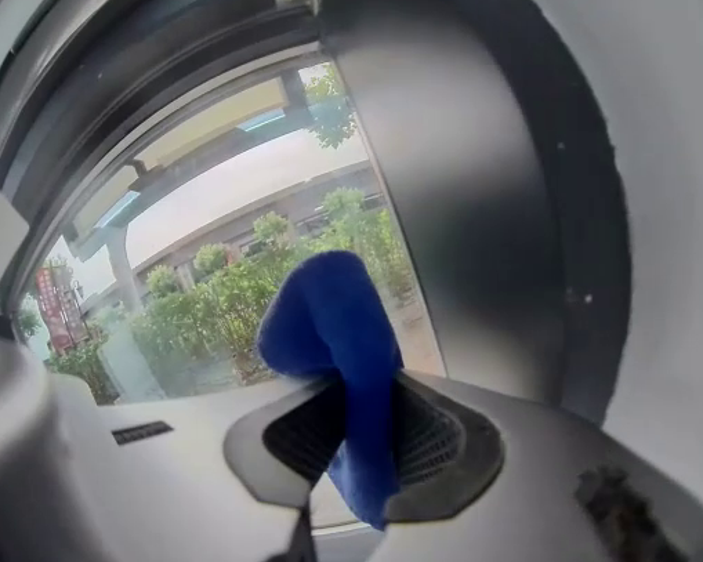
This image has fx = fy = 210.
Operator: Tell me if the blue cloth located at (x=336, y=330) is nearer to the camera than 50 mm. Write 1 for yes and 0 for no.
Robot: 0
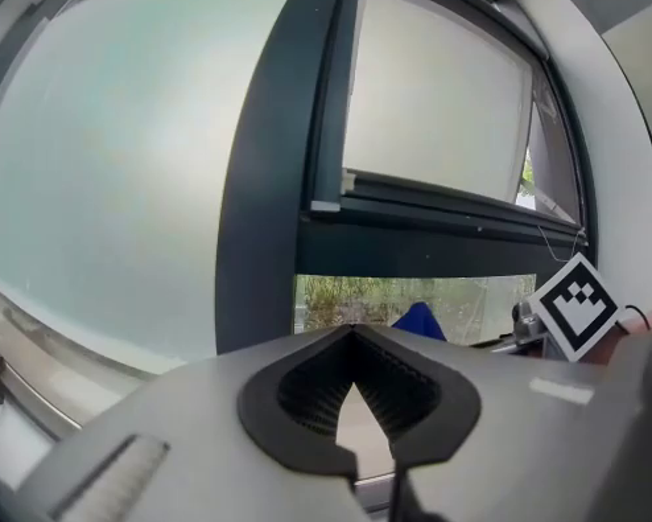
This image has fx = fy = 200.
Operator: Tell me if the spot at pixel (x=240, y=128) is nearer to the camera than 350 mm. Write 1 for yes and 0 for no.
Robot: 1
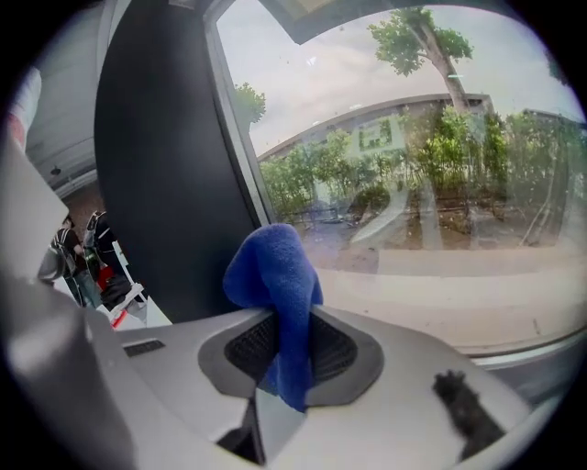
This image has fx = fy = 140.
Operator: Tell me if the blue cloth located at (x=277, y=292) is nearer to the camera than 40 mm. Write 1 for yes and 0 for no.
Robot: 0
